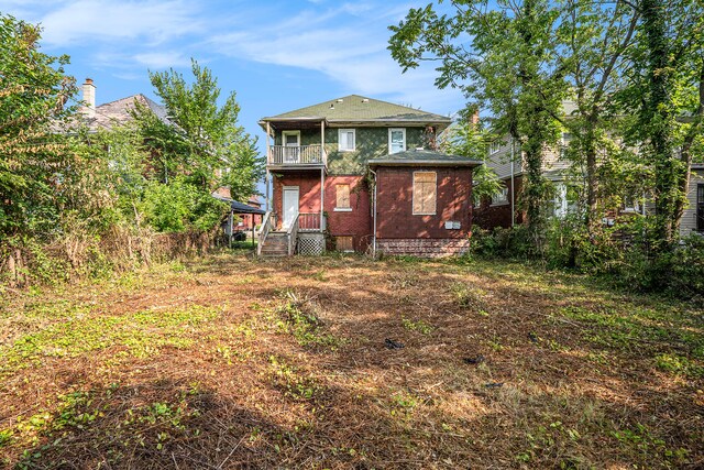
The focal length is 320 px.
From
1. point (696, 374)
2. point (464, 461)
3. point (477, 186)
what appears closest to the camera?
point (464, 461)

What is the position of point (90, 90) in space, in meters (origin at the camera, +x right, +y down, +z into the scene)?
(-16.68, -9.20, 20.44)

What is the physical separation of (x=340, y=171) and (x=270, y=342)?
1466 cm

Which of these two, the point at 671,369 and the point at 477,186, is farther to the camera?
the point at 477,186

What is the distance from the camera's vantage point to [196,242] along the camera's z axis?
1405 centimetres

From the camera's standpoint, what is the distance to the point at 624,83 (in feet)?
35.8

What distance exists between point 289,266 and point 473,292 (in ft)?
20.8

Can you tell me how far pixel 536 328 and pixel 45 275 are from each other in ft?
32.9

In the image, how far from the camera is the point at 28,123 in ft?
21.2

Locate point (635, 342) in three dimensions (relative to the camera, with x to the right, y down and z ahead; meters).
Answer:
(3.97, 1.51, 4.49)

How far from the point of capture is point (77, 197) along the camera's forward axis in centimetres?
788

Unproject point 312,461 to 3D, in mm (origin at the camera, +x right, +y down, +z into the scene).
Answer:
(-269, 1562, 2207)

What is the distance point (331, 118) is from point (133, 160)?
32.3ft

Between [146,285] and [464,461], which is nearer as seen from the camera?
[464,461]

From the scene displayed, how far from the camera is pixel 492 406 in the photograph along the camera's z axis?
289 cm

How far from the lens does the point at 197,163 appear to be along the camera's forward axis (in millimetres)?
17531

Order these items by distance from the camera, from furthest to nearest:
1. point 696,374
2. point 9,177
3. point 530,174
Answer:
point 530,174 → point 9,177 → point 696,374

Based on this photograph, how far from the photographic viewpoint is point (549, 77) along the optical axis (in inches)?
460

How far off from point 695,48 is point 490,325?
337 inches

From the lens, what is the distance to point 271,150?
666 inches

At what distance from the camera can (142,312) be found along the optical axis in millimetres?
5531

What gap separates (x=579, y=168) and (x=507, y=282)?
23.9 feet

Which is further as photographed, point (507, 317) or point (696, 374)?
point (507, 317)
